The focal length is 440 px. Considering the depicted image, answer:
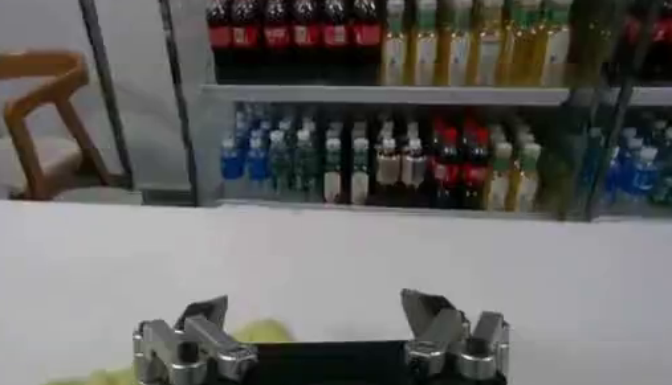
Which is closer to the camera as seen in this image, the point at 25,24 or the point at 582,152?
the point at 582,152

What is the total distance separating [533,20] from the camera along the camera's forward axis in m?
1.02

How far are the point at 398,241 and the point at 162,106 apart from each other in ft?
5.44

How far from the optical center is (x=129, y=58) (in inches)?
67.75

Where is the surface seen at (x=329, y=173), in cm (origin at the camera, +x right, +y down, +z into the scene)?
(-2.0, -4.9, 120.0)

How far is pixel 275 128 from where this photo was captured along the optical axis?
4.263 ft

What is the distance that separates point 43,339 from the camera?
284 mm

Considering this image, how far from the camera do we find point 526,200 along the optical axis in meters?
1.18

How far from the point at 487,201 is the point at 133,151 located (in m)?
1.51

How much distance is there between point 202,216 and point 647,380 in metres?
0.37

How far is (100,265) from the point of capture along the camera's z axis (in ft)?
1.18

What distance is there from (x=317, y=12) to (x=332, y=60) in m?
0.12

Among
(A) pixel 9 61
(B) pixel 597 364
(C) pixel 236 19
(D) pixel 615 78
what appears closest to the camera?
(B) pixel 597 364

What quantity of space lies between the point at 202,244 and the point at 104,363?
0.14 meters

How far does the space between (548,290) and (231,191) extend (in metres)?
1.04

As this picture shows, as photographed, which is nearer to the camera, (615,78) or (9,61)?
(615,78)

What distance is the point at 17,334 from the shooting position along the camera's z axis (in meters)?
0.29

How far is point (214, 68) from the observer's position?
117.5 centimetres

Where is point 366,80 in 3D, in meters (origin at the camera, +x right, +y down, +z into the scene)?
(0.073, -0.277, 1.106)

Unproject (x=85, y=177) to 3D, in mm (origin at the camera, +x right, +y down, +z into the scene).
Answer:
(-850, -50, 1432)

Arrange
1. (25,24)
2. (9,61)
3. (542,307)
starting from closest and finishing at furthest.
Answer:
(542,307) → (9,61) → (25,24)

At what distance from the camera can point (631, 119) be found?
1.26m

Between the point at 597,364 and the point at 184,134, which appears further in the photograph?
the point at 184,134
